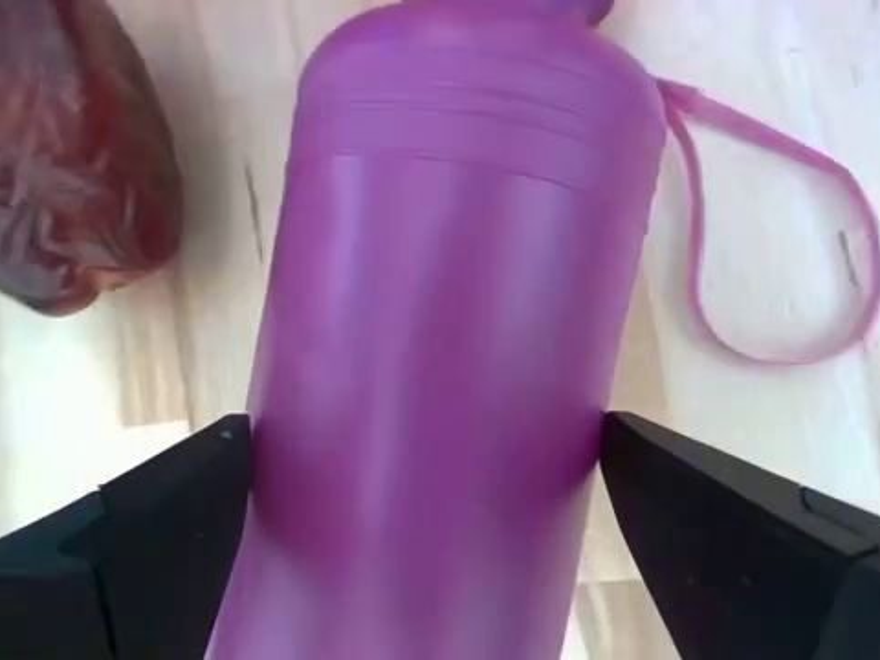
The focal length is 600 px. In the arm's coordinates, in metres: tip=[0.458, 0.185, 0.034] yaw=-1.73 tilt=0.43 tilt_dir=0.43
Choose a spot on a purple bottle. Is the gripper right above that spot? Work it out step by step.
Purple bottle: pixel (435, 330)
Spot straight below the gripper: (438, 439)
Error right in the image ≈ 0.003 m
Error up in the image ≈ 0.019 m
Image right, in the arm's axes = (cos(yaw), sin(yaw)) = (cos(-1.73), sin(-1.73)) = (-0.159, -0.987)
Image up, in the arm's axes = (-sin(yaw), cos(yaw)) = (0.987, -0.159)
Move = error right × image right + error up × image up = 0.003 × (-0.159, -0.987) + 0.019 × (0.987, -0.159) = (0.018, -0.006) m
Target = tip + move = (0.458, 0.185) + (0.018, -0.006) = (0.476, 0.179) m
Length of the move = √(0.018² + (-0.006)²) = 0.019 m
Lined up (within 0.02 m)? 0.019 < 0.02, so yes
